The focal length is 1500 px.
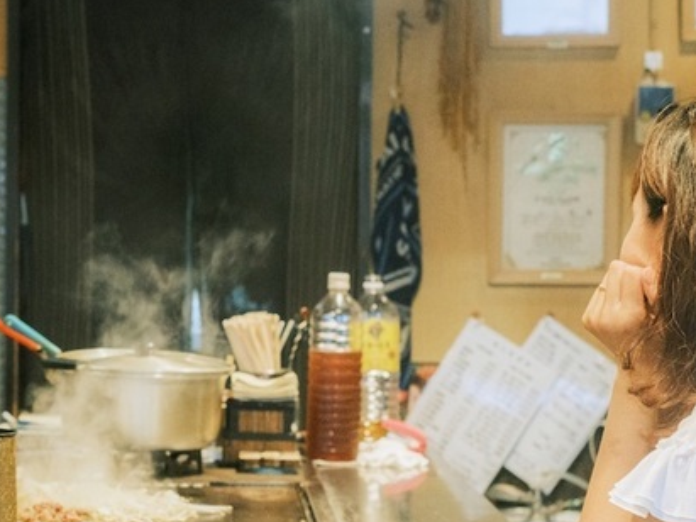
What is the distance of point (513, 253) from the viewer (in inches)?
186

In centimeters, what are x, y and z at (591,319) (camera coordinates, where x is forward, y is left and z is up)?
(195, -31, -8)

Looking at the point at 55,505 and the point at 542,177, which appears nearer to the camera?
the point at 55,505

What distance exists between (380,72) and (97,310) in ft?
3.78

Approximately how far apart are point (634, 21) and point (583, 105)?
0.30 meters

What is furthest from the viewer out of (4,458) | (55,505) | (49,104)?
(49,104)

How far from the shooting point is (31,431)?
3162mm

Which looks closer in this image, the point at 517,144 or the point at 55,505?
the point at 55,505

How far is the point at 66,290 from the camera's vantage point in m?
4.63

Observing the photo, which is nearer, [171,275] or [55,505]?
[55,505]

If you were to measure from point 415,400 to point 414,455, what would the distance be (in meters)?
1.45

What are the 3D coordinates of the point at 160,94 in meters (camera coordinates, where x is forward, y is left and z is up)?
(4.70, 0.59, 0.52)

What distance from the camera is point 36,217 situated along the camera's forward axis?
15.1 ft

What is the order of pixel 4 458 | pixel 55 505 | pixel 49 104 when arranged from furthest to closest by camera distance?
pixel 49 104 → pixel 55 505 → pixel 4 458

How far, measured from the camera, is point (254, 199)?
4.75m

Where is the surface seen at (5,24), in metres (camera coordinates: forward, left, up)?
(4.54, 1.04, 0.72)

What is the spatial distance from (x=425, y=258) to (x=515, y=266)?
278 mm

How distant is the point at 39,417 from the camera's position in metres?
3.33

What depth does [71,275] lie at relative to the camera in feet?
15.2

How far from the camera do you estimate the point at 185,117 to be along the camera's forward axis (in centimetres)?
471

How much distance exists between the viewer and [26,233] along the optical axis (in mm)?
4607

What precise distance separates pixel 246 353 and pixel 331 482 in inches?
17.0

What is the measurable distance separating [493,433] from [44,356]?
216 cm
